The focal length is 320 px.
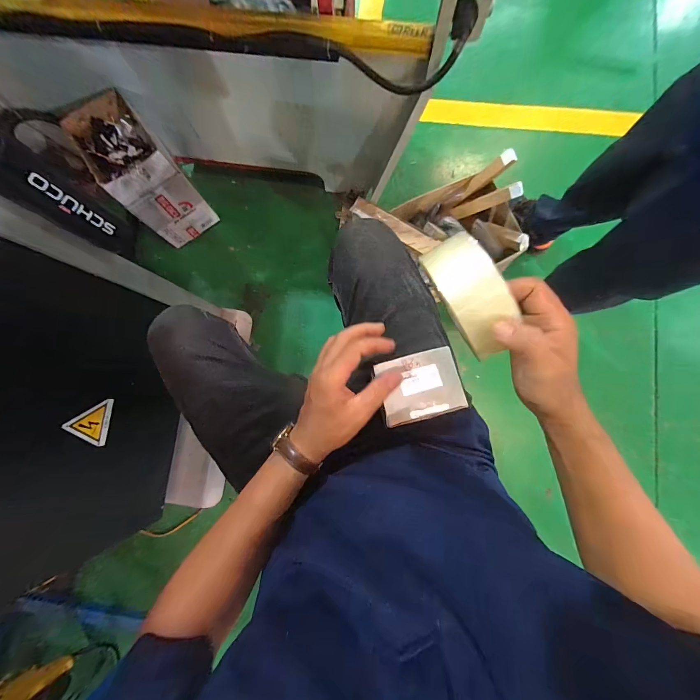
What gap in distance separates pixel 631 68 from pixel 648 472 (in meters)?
1.770

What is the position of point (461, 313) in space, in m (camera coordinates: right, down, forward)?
(0.098, -0.033, 0.279)

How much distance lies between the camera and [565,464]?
310mm

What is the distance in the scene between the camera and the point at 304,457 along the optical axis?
35.5cm

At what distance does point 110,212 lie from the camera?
4.594 ft

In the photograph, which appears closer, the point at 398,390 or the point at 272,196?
the point at 398,390

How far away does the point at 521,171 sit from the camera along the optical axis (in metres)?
1.308

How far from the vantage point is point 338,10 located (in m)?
0.944

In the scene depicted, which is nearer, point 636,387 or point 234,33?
point 234,33

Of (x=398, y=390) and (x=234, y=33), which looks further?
(x=234, y=33)

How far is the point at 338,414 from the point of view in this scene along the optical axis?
13.46 inches

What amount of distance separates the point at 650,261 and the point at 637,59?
167.0cm

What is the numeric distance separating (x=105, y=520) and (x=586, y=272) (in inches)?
54.10

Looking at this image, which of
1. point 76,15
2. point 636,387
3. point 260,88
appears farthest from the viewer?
point 636,387

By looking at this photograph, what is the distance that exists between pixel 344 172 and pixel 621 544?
1281mm

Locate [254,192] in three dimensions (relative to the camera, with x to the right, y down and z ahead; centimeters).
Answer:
(-38.2, -63.1, 126.8)

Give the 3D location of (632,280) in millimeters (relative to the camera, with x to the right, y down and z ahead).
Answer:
(580, -143, 649)

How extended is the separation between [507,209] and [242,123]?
96.9cm

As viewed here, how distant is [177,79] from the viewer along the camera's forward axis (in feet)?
3.056

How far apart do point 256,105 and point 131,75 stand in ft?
1.159

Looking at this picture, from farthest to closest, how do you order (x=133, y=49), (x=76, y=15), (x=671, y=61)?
(x=671, y=61) > (x=133, y=49) > (x=76, y=15)

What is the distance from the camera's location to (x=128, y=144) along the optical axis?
1018 mm

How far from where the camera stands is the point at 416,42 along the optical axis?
70.7cm
